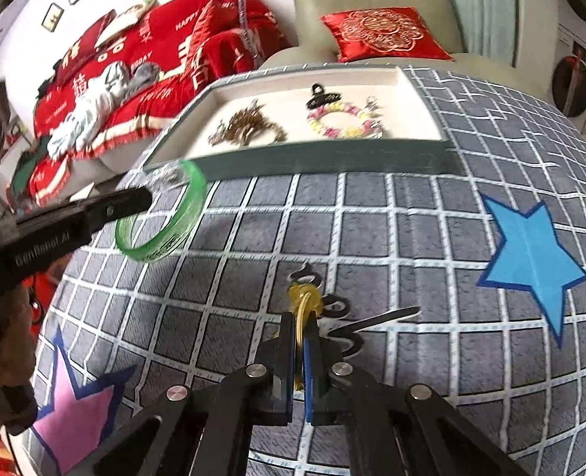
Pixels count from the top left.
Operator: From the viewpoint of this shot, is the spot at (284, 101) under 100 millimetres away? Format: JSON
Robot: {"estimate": false}
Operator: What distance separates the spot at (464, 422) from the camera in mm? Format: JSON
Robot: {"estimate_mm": 44}
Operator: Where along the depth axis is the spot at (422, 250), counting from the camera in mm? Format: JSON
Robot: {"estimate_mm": 155}
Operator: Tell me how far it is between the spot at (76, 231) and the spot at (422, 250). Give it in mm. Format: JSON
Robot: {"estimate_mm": 204}
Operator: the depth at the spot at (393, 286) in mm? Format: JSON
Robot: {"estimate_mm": 146}
